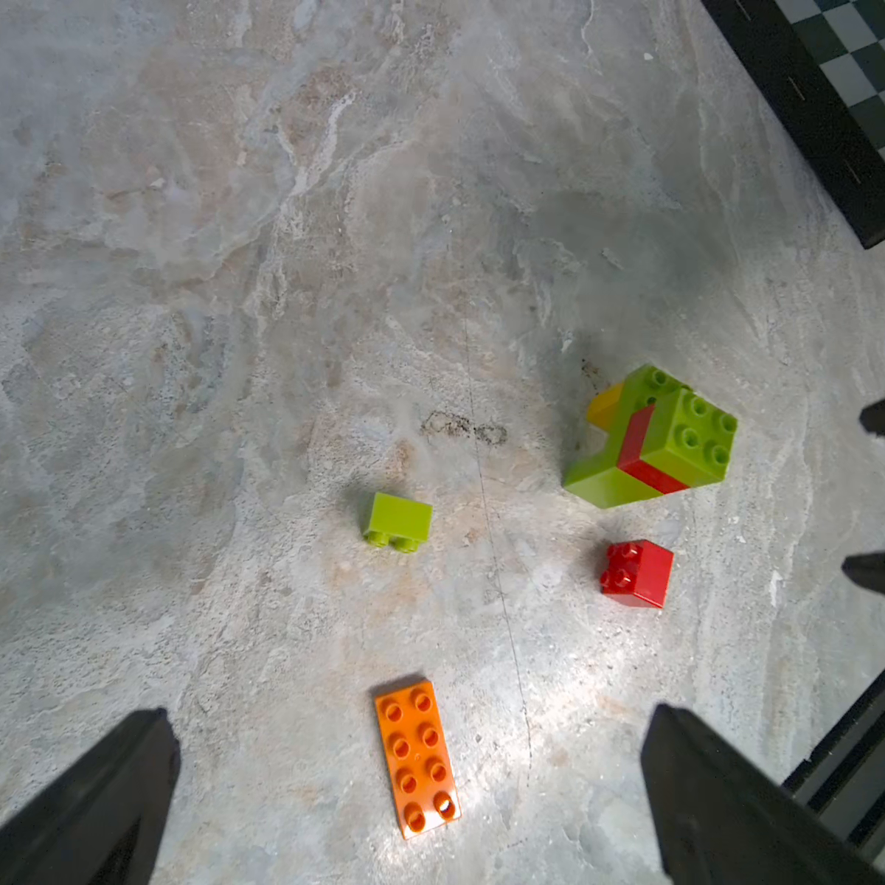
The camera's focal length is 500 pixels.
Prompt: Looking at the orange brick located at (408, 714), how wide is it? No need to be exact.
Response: roughly 3 centimetres

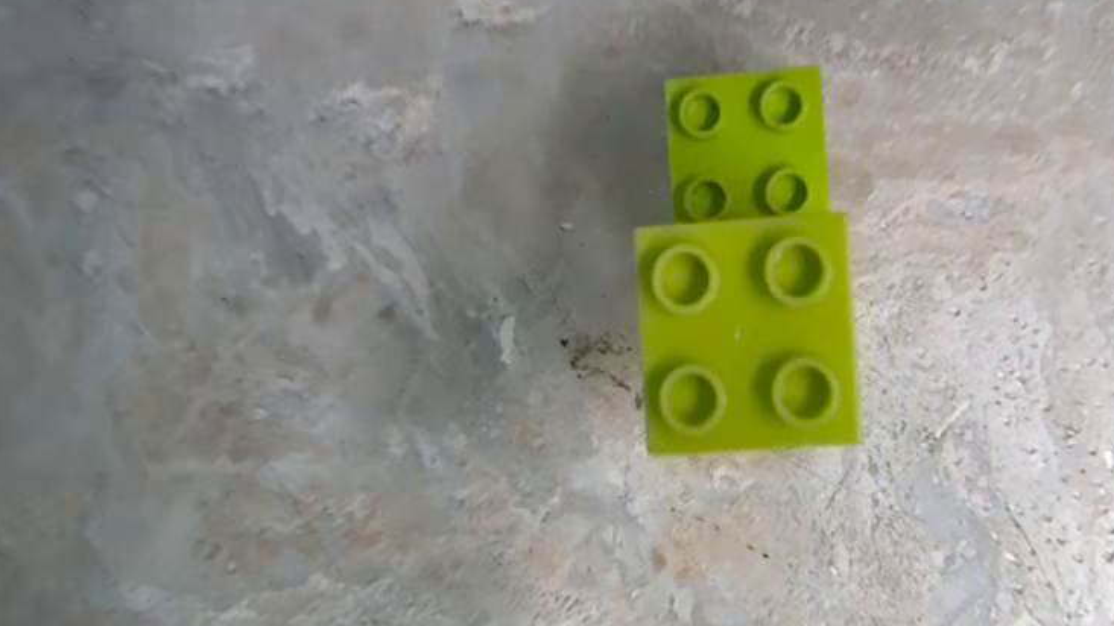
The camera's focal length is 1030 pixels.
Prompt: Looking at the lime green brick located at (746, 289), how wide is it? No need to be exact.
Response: roughly 3 centimetres

